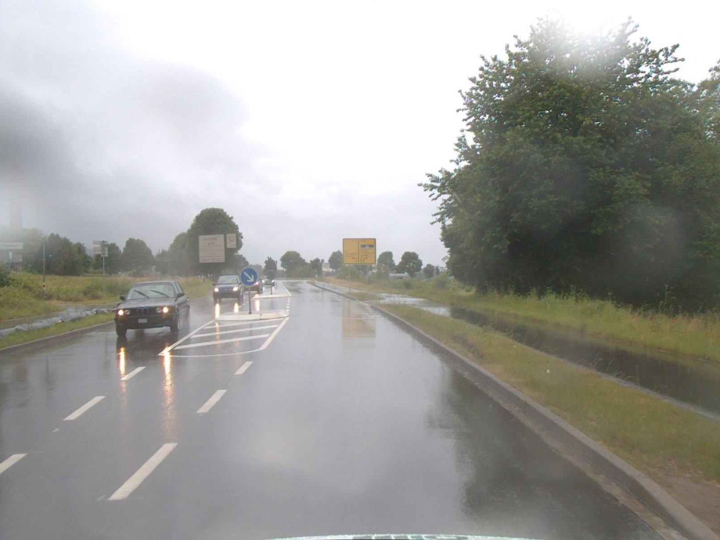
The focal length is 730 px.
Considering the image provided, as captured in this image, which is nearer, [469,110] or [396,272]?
[469,110]

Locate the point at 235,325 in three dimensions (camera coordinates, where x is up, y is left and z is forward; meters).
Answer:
(-1.78, 4.17, 24.48)

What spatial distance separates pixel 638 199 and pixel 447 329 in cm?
1560

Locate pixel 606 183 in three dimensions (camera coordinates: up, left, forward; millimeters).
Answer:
(3706, -11124, 32525)

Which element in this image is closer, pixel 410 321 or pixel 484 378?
pixel 484 378

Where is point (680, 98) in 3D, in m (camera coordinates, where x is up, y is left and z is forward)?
(7.69, -15.09, 33.93)

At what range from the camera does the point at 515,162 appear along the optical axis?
3167 cm

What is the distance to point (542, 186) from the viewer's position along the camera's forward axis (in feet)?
102

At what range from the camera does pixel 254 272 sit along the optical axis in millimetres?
24818

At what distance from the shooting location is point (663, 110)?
3086 cm

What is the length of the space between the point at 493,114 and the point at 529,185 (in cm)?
561

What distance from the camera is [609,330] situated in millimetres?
16904

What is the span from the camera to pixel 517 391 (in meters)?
8.85

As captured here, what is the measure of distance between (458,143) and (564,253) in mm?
7997

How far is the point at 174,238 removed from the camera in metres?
24.3

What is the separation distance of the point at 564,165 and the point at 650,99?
534 cm

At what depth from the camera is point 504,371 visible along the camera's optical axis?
33.9 ft

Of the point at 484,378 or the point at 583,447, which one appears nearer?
the point at 583,447

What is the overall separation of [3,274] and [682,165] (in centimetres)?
2675

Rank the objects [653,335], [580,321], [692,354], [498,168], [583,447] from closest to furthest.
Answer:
[583,447] < [692,354] < [653,335] < [580,321] < [498,168]

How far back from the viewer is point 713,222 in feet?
106

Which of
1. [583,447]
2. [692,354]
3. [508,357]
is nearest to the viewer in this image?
[583,447]

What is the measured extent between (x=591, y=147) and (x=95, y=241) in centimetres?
2801
